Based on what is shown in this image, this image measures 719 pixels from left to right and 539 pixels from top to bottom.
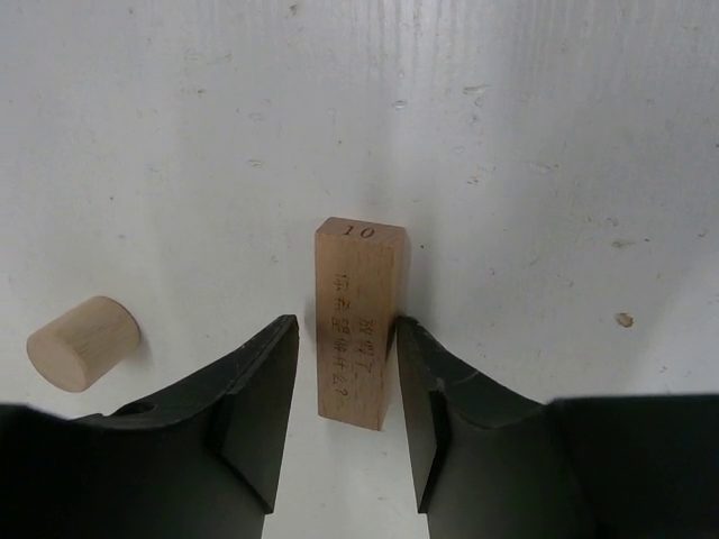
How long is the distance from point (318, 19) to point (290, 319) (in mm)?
85

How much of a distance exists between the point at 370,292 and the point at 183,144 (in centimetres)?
7.8

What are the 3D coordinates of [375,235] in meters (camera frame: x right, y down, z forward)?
(0.004, -0.012, 0.128)

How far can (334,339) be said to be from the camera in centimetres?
14.4

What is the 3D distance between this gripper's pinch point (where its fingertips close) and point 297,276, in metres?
0.02

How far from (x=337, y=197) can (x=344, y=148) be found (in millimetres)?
15

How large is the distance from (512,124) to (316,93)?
5.4cm

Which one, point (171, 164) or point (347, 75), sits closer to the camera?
point (347, 75)

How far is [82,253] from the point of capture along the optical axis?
18.0 centimetres

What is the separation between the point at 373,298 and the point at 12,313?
0.20 meters

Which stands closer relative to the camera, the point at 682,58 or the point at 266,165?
the point at 682,58

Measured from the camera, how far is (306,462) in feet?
0.66

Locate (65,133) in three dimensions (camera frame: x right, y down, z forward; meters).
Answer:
(-0.105, -0.051, 0.154)

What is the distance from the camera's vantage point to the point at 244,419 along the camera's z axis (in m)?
0.08

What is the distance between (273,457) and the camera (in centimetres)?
10.8

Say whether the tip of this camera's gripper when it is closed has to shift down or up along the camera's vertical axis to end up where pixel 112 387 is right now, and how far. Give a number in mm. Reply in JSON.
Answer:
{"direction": "down", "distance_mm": 40}

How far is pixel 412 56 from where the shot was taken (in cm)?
11.1

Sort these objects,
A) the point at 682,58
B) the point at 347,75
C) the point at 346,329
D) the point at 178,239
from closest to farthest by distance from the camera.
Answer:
the point at 682,58 → the point at 347,75 → the point at 346,329 → the point at 178,239

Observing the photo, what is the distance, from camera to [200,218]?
0.15 m

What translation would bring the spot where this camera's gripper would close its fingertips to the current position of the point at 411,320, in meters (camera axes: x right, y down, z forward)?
(0.021, -0.003, -0.017)

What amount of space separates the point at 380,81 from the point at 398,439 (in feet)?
0.44

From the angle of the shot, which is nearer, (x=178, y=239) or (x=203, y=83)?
(x=203, y=83)

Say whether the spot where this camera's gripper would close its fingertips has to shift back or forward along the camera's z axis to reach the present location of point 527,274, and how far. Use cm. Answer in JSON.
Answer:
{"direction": "back", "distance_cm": 2.0}

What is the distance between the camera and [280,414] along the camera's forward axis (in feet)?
0.38

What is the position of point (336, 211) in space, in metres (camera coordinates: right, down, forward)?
(-0.008, -0.020, 0.138)

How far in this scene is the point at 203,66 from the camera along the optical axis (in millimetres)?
128

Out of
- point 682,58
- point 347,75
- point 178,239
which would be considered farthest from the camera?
point 178,239
